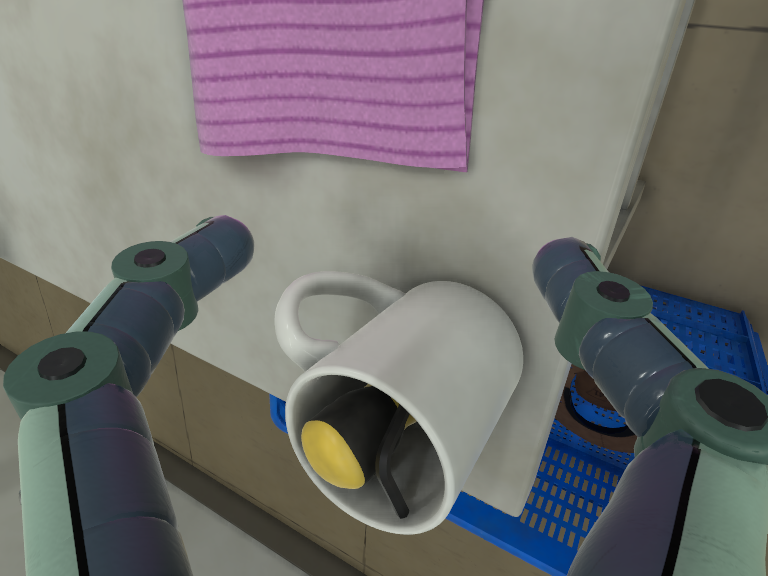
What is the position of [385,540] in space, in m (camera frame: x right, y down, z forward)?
(0.005, 0.771, 1.568)

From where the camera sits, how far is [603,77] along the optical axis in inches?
7.68

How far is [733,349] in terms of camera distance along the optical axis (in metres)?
0.722

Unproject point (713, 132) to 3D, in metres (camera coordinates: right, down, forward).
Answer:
(0.483, -0.228, 0.753)

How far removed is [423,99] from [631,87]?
3.34 inches

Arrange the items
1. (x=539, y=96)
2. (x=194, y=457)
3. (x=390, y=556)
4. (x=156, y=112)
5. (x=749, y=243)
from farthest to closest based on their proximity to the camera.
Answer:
(x=194, y=457) → (x=390, y=556) → (x=749, y=243) → (x=156, y=112) → (x=539, y=96)

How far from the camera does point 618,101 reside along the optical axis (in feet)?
0.641

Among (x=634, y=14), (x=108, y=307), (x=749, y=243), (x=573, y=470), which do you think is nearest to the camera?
(x=108, y=307)

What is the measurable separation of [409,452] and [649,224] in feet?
2.465

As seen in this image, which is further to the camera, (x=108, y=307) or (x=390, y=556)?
(x=390, y=556)

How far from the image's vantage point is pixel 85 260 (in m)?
0.448

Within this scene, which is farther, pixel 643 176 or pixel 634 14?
pixel 643 176

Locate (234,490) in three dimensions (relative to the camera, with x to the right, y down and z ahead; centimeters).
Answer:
(-56.4, 76.4, 193.7)

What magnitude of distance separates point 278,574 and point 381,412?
174.8cm

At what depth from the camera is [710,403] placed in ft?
0.191

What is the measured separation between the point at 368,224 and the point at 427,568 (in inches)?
59.63

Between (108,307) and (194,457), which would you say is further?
(194,457)

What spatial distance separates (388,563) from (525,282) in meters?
1.616

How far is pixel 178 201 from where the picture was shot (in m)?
0.352

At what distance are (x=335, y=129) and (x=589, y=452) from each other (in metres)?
1.020

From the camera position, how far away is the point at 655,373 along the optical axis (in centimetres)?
6.5

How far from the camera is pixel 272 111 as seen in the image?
26.8 centimetres

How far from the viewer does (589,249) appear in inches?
3.48
